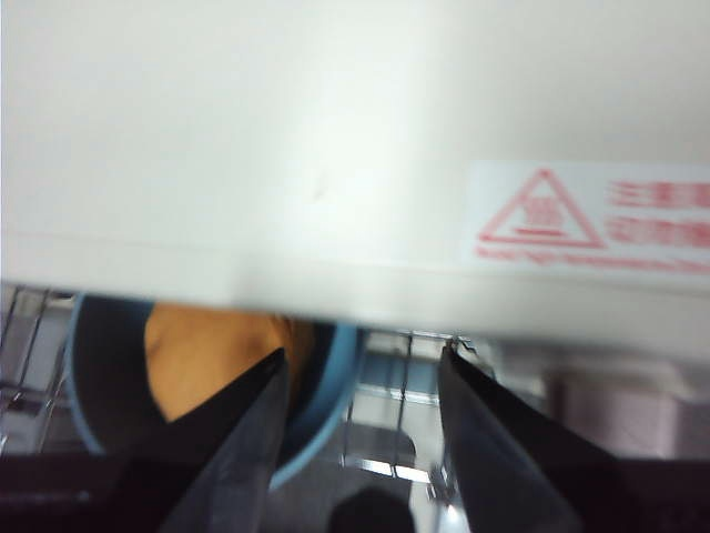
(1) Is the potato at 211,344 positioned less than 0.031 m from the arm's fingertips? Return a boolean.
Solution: false
